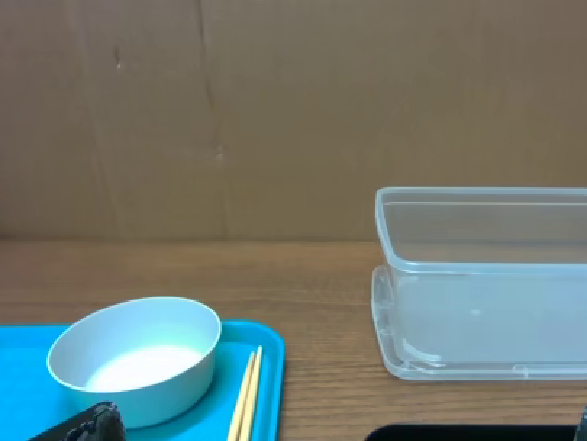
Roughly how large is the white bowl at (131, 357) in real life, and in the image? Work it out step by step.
Real span ~ 11.3 cm
Edges: (48, 362), (212, 362)
Span in the image = 212 - 48 = 164 px
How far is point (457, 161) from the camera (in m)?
0.591
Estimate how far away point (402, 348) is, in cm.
39.8
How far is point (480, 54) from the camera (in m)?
0.534
